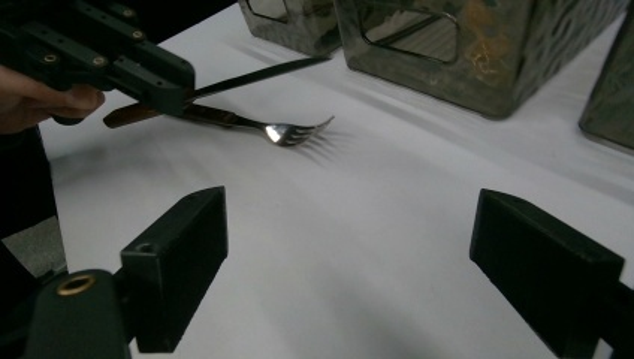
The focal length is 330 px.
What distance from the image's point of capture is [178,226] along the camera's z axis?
7.2cm

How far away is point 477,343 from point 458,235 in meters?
0.05

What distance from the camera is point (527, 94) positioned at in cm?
20.4

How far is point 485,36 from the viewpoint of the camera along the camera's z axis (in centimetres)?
17.4

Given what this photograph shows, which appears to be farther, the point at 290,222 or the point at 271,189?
the point at 271,189

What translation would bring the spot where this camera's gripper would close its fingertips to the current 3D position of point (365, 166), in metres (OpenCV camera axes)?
(0.022, -0.015, 0.096)

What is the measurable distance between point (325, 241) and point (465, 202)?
0.255 feet

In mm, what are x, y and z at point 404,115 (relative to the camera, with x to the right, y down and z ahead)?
(62, -45, 229)

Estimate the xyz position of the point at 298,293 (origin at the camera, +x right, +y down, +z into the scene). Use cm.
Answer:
(-0.9, 5.7, 16.3)

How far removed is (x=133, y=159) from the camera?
0.949 ft

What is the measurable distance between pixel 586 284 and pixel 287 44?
0.34 m

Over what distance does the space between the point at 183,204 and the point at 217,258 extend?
17mm

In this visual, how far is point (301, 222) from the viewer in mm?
192

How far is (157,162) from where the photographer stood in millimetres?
277

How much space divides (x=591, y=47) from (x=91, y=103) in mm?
360

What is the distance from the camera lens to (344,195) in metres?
0.20

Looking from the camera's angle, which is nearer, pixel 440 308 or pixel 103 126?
pixel 440 308

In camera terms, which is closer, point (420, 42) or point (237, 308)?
point (237, 308)

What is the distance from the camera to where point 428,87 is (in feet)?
0.75

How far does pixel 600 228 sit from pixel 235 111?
0.27 m

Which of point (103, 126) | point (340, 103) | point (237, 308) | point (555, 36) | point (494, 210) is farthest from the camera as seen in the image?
point (103, 126)

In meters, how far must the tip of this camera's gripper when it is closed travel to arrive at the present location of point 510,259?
0.05

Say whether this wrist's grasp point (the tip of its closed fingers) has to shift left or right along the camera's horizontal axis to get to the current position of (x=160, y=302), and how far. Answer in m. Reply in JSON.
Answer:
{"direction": "left", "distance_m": 0.039}

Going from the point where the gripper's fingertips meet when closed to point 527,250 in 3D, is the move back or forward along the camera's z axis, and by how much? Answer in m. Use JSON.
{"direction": "back", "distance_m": 0.037}

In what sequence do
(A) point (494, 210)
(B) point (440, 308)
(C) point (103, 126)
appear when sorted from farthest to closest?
(C) point (103, 126) → (B) point (440, 308) → (A) point (494, 210)

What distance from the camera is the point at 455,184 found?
0.593 ft

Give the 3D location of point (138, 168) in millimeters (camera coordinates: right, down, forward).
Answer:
(-153, -10, 278)
